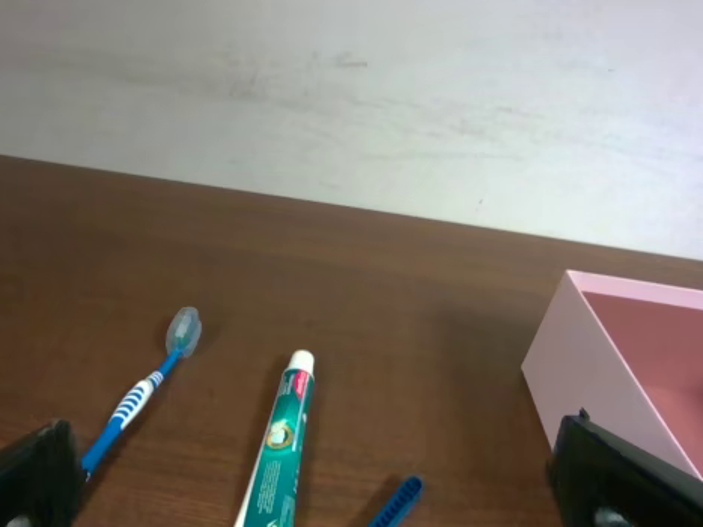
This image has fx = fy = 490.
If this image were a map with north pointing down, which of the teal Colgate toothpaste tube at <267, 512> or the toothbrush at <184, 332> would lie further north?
the teal Colgate toothpaste tube
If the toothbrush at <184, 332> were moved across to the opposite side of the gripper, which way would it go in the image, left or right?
right
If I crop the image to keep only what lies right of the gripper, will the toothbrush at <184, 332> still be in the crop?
no
